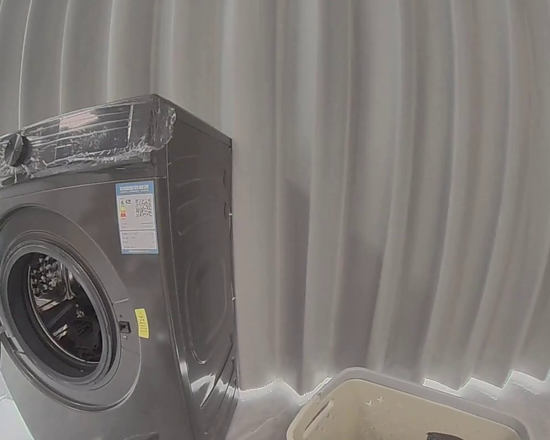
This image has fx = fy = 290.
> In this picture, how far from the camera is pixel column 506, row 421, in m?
0.323 m from the camera.
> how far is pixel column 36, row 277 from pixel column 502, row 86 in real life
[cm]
Roughly 137.9 cm in a straight line.
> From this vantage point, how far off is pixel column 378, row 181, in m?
Roughly 0.801 m from the viewpoint.
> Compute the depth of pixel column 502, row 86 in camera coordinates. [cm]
Roughly 71.8 cm from the viewpoint.
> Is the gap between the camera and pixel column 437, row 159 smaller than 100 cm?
yes
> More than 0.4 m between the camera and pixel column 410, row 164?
yes
